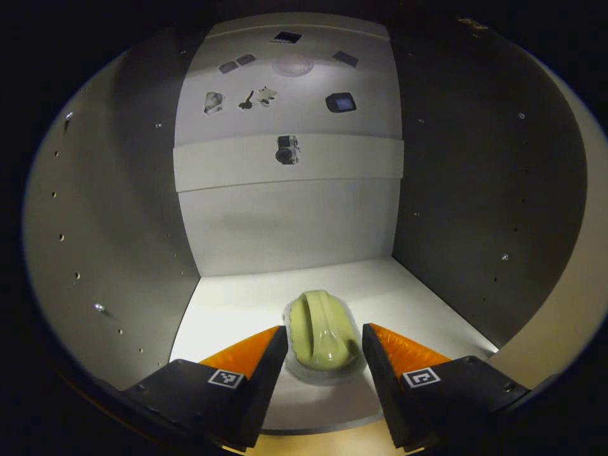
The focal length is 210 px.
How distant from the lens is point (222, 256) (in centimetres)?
30.8

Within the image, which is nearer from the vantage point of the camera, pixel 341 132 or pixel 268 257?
pixel 341 132

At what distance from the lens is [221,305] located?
249 millimetres

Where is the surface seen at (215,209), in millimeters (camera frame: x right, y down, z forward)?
(-131, -31, 278)

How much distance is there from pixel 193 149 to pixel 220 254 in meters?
0.190

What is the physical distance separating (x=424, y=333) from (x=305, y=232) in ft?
0.775

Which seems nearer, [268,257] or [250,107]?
[250,107]

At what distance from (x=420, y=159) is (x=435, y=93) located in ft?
0.400

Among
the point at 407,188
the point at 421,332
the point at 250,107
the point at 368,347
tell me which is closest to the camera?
the point at 368,347

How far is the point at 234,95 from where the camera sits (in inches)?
8.71

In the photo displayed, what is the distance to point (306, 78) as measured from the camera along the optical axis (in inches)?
8.92

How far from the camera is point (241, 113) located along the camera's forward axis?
23.5 centimetres

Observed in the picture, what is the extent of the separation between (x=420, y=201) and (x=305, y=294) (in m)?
0.225

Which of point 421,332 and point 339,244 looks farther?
point 339,244

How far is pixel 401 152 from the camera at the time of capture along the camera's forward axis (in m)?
0.288

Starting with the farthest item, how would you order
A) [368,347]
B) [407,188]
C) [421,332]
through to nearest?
[407,188] → [421,332] → [368,347]

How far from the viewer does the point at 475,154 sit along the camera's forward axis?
147 mm

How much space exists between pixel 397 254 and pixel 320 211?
0.175 metres

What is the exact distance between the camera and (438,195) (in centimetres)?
22.5

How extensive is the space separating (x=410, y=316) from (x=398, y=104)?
0.375m

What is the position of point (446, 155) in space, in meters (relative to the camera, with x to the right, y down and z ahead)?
(0.178, -0.107, 0.194)

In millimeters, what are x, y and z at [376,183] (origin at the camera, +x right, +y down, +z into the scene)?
(116, -82, 305)

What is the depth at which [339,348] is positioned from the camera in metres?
0.130
